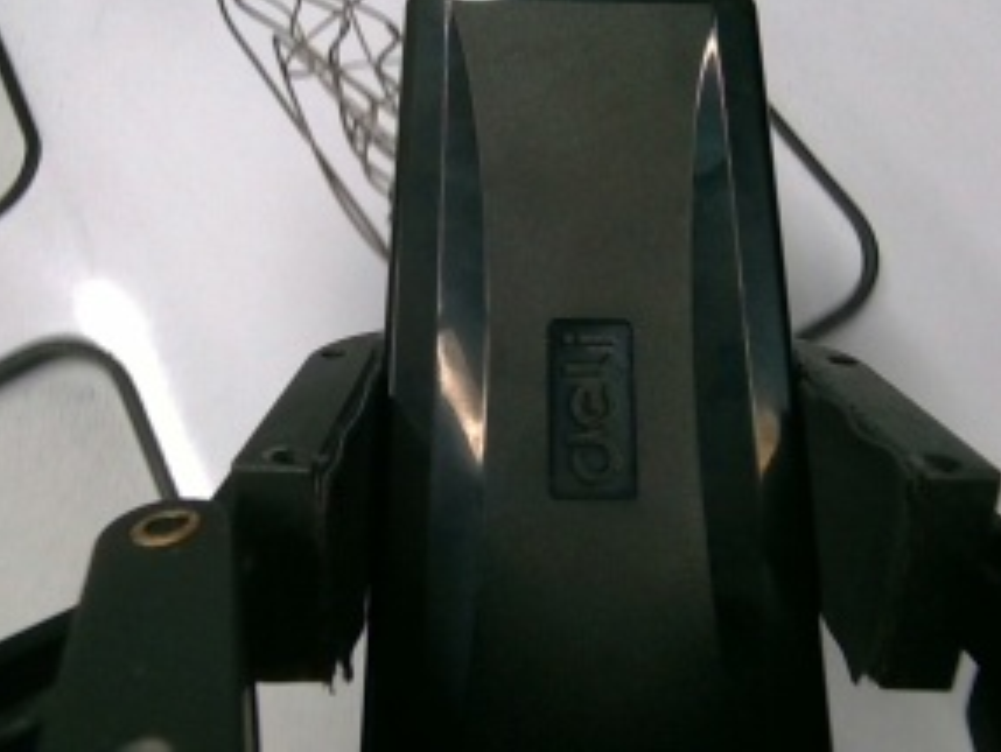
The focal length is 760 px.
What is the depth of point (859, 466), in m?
0.070
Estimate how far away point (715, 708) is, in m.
0.073
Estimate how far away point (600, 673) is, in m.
0.074
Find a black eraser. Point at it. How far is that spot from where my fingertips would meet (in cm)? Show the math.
Where the fingertips would meet: at (559, 376), depth ≈ 11.2 cm
Black eraser: at (582, 348), depth ≈ 7.9 cm
Forward = object depth - fingertip depth = 7.9 - 11.2 = -3.3 cm
Right of the fingertips ≈ 0.0 cm
Down from the fingertips ≈ -0.5 cm
Total distance = sqrt(forward^2 + right^2 + down^2) = sqrt((-3.3)^2 + 0.0^2 + (-0.5)^2) = 3.3 cm
